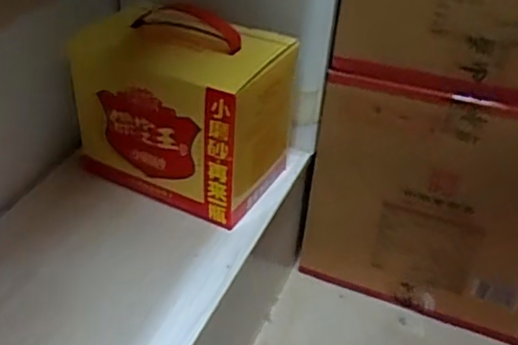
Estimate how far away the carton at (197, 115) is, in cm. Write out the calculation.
Endpoints: (76, 115), (293, 115)
True size: about 22.6 cm
Apparent size = 293 - 76 = 217 px
Focal length: about 610 px
Depth = focal length * true size / apparent size = 610 * 22.6 / 217 = 63.5 cm
